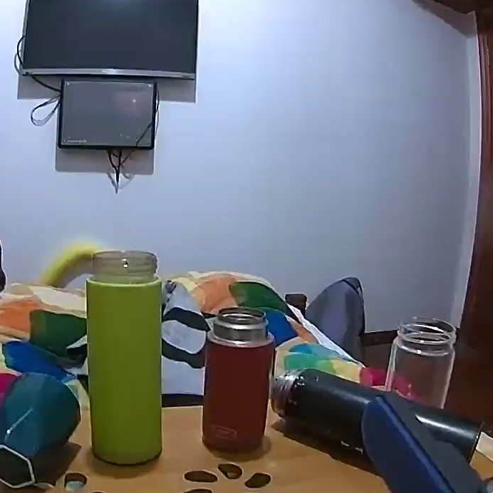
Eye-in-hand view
Any idea how wide the green bottle is? Give it in inches. Number only.

2.4

What depth would a depth sensor at the camera report for the green bottle? Give it in inches. Number only.

13.0

